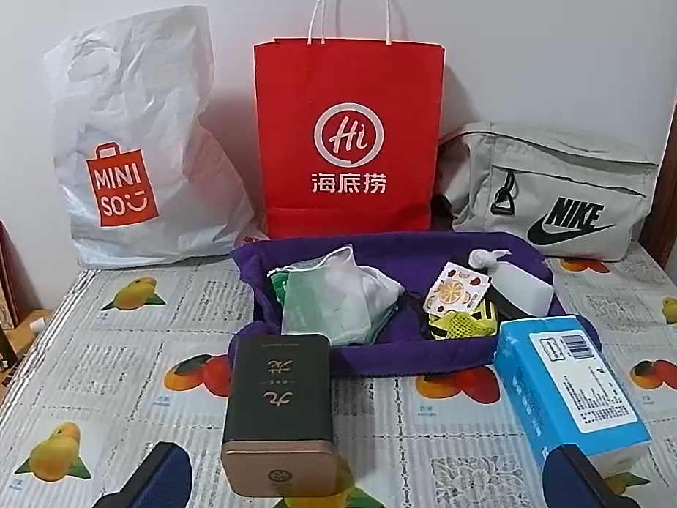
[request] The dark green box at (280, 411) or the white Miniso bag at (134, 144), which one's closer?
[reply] the dark green box
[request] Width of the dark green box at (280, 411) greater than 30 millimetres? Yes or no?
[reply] yes
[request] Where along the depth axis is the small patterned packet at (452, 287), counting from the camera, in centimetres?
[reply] 47.8 centimetres
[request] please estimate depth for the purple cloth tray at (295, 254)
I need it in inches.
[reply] 21.5 inches
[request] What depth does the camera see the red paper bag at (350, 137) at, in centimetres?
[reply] 52.1 centimetres
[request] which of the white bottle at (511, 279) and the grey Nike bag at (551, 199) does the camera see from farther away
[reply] the grey Nike bag
